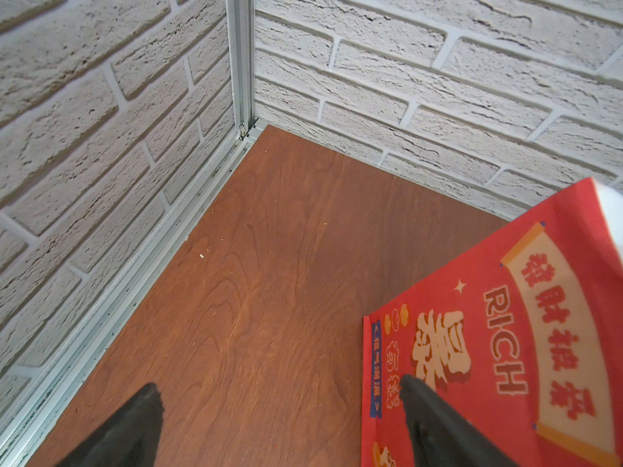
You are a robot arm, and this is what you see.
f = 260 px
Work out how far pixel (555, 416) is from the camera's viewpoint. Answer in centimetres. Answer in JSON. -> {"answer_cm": 13.4}
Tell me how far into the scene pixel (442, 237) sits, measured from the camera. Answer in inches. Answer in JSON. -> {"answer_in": 18.6}
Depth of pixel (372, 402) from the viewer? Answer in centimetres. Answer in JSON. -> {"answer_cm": 30.5}
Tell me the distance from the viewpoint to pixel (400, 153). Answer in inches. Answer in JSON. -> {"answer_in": 20.4}
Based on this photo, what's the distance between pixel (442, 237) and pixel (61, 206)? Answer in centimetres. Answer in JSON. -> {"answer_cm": 53.3}
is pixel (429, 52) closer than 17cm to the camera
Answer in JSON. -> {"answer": false}
